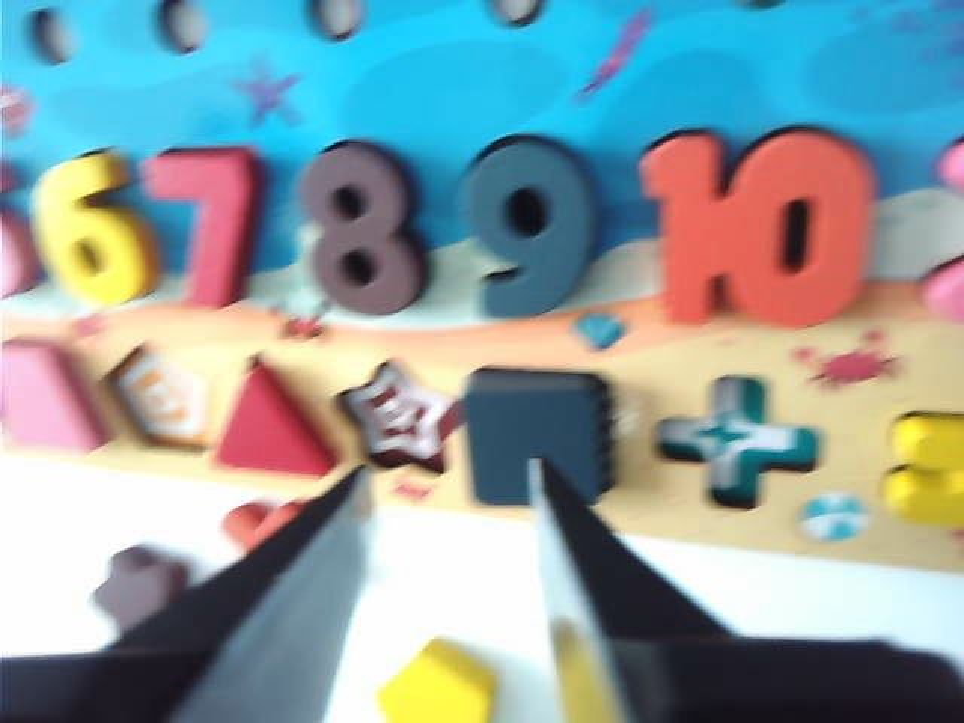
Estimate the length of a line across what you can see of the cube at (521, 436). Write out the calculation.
Physical span: about 3.5 cm
Endpoints: (467, 436), (613, 436)
Span in pixels = 613 - 467 = 146 px
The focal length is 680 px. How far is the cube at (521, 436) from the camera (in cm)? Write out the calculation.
Distance from the camera = focal length * physical span / span in pixels = 680 * 3.5 / 146 = 16.3 cm
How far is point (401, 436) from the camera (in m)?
0.189
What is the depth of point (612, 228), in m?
0.146
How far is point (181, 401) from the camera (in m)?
0.204
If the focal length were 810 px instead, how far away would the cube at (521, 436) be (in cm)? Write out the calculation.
Distance from the camera = focal length * physical span / span in pixels = 810 * 3.5 / 146 = 19.4 cm
